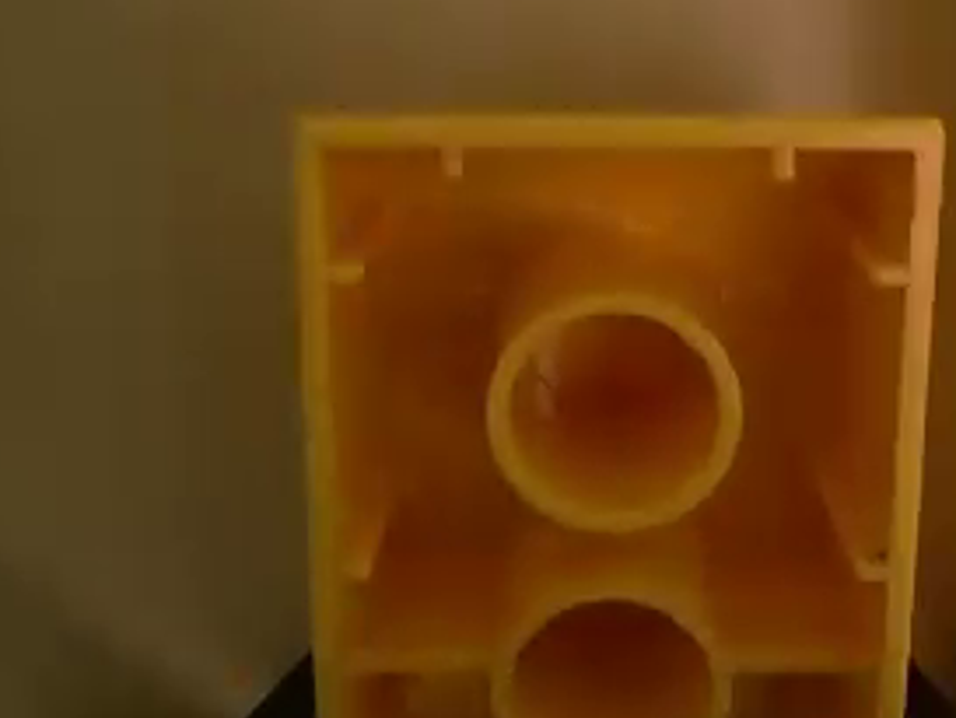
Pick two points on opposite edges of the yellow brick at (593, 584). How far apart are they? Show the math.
True size ≈ 3.2 cm
Edge pixels: (313, 584), (912, 584)
Size in pixels = 912 - 313 = 599 px
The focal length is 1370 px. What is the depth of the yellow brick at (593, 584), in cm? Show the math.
Depth = focal length · true size / size in pixels = 1370 · 3.2 / 599 = 7.3 cm
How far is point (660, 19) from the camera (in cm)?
9.2
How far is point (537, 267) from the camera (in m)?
0.076
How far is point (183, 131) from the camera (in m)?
0.093
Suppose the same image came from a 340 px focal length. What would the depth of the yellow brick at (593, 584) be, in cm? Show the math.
Depth = focal length · true size / size in pixels = 340 · 3.2 / 599 = 1.8 cm
